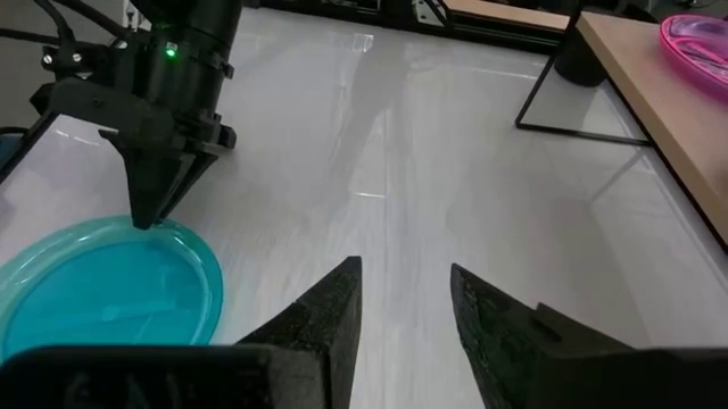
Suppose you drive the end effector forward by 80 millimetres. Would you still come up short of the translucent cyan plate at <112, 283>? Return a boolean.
True
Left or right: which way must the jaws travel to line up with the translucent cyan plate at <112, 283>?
left
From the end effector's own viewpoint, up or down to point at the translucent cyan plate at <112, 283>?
down
